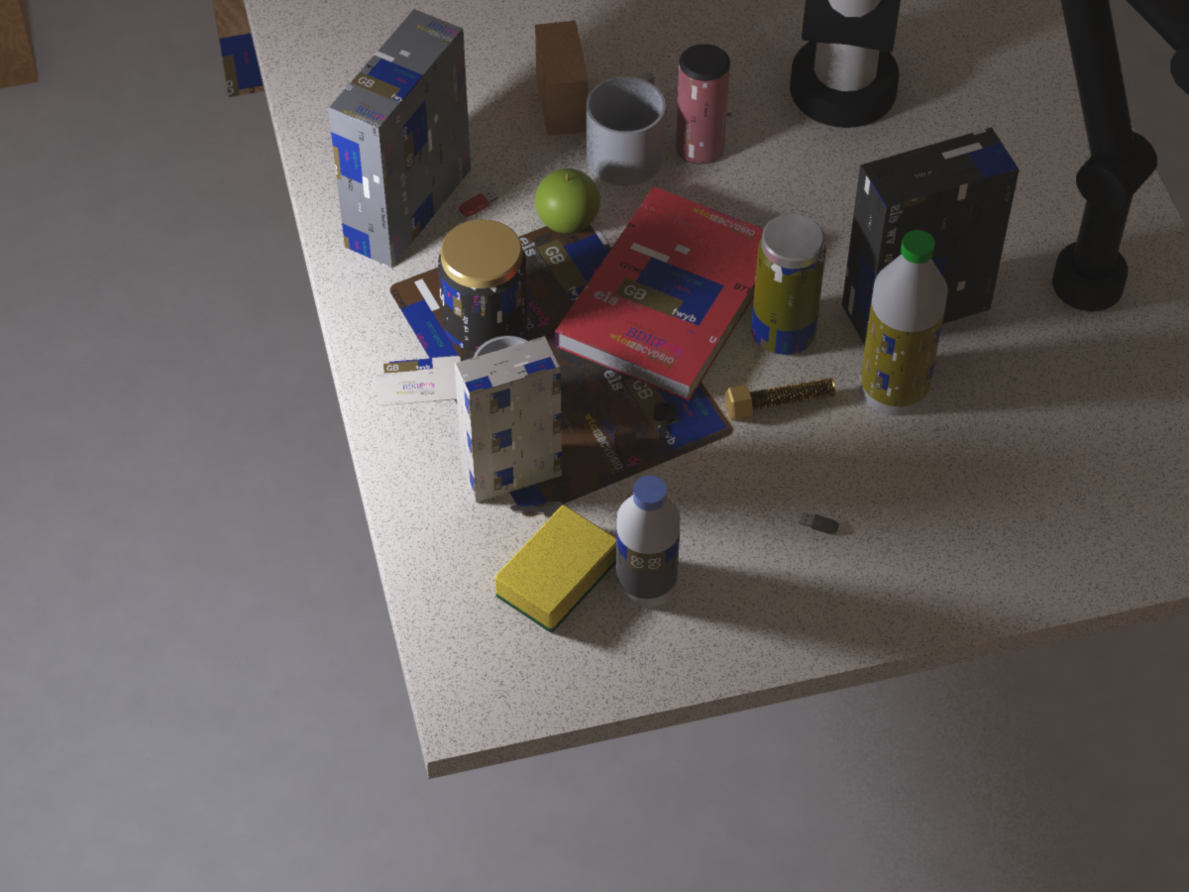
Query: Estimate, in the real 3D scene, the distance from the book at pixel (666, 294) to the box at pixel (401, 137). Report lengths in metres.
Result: Around 0.31 metres.
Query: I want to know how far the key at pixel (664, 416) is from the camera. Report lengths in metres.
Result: Around 2.44 metres.
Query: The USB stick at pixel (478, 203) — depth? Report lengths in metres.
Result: Around 2.60 metres.
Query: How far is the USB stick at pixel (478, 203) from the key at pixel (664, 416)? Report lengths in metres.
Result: Around 0.34 metres.
